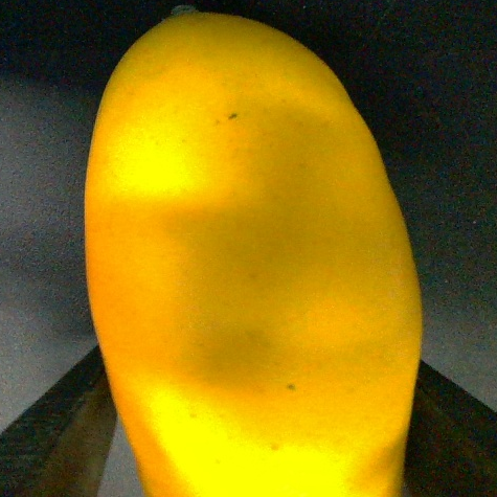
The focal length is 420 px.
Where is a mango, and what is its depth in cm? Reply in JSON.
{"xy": [255, 266], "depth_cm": 6.1}
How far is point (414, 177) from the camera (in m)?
0.106
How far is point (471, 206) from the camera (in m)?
0.110
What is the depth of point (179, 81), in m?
0.064
